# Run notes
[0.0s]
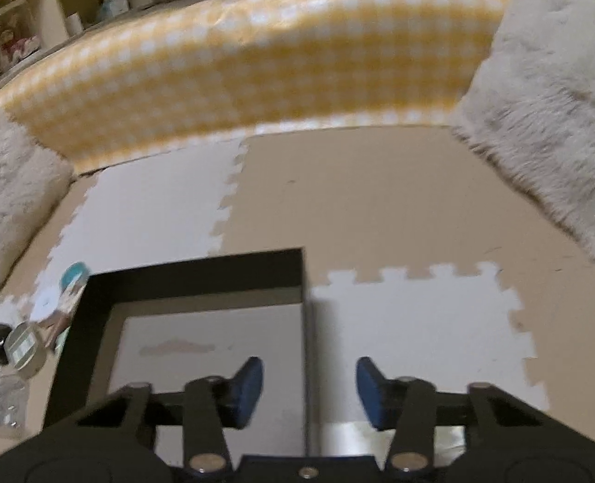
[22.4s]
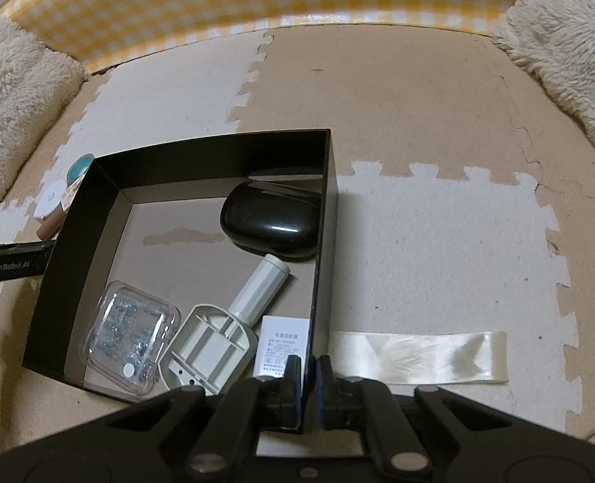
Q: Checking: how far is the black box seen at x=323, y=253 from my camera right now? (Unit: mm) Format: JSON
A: {"value_mm": 166}
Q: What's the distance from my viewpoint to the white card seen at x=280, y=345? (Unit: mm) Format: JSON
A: {"value_mm": 191}
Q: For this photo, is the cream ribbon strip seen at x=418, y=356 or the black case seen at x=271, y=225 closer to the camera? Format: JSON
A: {"value": "cream ribbon strip"}
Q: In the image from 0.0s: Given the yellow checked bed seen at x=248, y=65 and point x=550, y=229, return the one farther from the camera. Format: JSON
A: {"value": "yellow checked bed seen at x=248, y=65"}
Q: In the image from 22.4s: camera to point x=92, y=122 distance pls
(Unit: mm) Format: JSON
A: {"value_mm": 414}
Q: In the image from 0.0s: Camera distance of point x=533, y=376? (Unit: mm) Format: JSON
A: {"value_mm": 211}
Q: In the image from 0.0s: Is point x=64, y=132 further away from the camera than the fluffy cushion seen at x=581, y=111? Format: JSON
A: {"value": true}
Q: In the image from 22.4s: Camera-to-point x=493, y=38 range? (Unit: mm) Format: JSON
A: {"value_mm": 356}
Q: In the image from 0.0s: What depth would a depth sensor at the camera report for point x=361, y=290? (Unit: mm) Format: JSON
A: {"value_mm": 297}
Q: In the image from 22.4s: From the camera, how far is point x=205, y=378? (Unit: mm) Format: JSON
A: {"value_mm": 197}
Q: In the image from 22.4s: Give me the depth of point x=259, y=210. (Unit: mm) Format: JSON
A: {"value_mm": 235}
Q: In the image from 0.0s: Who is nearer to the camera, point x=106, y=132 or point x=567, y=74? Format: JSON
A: {"value": "point x=567, y=74"}
